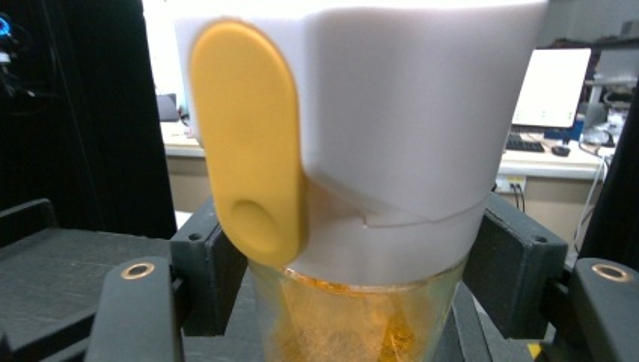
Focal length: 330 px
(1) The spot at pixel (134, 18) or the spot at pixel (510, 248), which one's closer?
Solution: The nearer one is the spot at pixel (510, 248).
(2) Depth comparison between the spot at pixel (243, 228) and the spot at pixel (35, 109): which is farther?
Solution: The spot at pixel (35, 109) is further away.
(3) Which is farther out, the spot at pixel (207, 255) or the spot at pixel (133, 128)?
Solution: Probably the spot at pixel (133, 128).
